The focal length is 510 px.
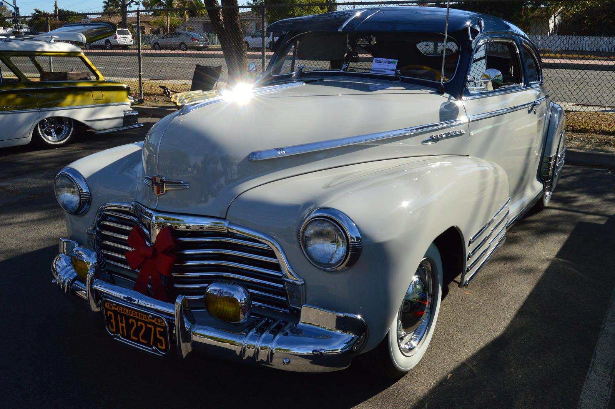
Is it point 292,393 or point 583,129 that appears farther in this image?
point 583,129

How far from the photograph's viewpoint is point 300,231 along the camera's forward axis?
2.02 m

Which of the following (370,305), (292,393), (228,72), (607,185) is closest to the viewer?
(370,305)

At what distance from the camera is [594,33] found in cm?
2273

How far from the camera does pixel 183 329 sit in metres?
2.05

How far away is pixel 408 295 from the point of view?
241cm

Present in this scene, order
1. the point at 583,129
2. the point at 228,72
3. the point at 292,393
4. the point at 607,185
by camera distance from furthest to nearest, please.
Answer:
the point at 228,72 → the point at 583,129 → the point at 607,185 → the point at 292,393

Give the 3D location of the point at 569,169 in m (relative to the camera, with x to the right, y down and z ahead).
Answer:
(3.30, -0.44, 6.40)

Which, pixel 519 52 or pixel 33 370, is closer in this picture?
pixel 33 370

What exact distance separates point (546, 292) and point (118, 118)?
6.77 meters

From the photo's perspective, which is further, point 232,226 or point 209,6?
point 209,6

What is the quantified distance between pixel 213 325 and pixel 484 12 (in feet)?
68.5

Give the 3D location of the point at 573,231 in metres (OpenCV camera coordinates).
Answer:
(2.30, 0.24, 4.37)

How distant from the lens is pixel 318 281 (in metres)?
2.02

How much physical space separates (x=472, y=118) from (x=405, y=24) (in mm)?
819

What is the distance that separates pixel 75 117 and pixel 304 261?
21.5 ft

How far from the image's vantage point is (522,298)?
128 inches

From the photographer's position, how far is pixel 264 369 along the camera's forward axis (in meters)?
2.30

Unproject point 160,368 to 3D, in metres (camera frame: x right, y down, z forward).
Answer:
(-0.74, 0.83, 2.56)

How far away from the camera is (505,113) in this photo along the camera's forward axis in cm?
349

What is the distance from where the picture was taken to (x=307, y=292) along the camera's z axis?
2055mm

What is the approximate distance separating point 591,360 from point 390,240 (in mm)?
1454

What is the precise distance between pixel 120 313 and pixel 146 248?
305 mm
